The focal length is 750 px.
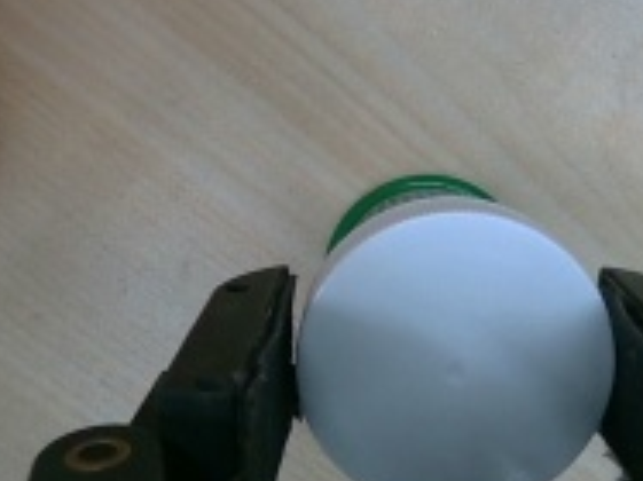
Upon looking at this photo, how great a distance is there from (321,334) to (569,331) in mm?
28

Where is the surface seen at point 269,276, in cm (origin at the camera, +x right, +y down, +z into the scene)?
(-0.7, 0.5, 10.2)

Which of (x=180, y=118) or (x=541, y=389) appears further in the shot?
(x=180, y=118)

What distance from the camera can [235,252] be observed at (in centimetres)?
14.7

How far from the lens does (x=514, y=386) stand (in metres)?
0.084

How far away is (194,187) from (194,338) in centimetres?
6.7

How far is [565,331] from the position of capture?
0.083 m

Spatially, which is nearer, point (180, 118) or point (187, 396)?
point (187, 396)

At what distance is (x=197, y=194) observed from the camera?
0.478 ft

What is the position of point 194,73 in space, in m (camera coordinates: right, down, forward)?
(-0.023, -0.031, 0.142)

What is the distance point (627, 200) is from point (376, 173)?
49 millimetres

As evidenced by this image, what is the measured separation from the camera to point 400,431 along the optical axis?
8.5 cm

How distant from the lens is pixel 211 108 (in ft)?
0.469

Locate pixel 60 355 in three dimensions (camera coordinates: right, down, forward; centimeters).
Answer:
(-5.2, 2.3, 15.3)

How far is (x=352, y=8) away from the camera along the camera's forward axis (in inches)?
5.44

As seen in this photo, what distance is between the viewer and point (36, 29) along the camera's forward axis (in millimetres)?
142

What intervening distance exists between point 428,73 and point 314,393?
0.244ft

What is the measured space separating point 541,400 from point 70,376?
0.340ft

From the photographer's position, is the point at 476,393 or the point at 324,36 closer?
the point at 476,393

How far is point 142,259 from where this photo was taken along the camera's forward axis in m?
0.149

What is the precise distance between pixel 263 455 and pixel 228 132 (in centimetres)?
7.9
